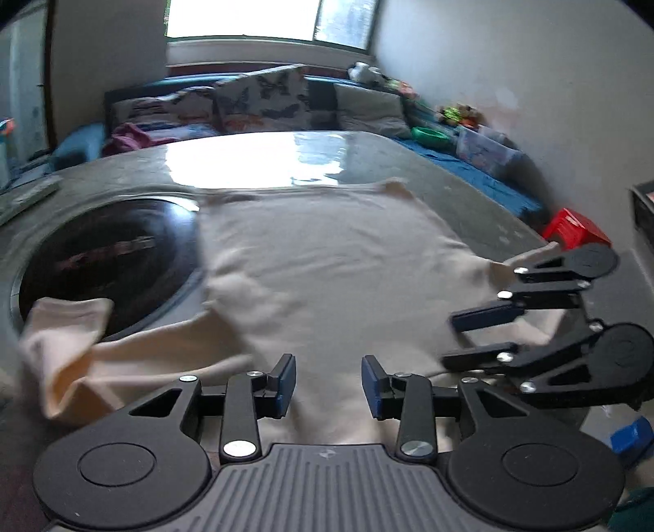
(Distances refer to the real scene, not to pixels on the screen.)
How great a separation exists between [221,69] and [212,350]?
233.3 centimetres

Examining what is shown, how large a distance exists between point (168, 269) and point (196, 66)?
2191 mm

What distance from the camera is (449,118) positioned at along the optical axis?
1.985 m

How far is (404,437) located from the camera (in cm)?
7.0

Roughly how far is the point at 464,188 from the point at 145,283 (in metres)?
0.538

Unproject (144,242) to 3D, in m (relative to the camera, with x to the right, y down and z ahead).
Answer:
(-0.184, -0.044, 0.260)

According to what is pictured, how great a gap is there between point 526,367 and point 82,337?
11.29 inches

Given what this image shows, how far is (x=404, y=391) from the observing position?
4.25 inches

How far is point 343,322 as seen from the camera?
0.702 feet

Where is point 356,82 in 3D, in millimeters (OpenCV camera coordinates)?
(224, -1655, 2045)

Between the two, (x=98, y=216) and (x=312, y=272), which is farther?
(x=98, y=216)

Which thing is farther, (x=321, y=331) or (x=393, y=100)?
(x=393, y=100)

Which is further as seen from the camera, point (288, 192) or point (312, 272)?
point (288, 192)

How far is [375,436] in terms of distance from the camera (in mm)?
146

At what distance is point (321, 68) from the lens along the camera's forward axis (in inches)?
82.26

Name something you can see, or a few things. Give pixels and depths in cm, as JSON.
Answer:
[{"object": "glossy grey table", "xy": [135, 172], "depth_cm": 37.3}, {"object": "green bowl", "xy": [429, 137], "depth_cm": 190.3}, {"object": "cream sweater", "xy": [327, 262], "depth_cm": 26.4}, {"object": "red stool", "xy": [576, 231], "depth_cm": 108.4}]

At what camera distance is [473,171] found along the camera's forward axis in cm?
171.9

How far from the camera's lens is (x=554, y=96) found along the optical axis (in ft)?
4.240
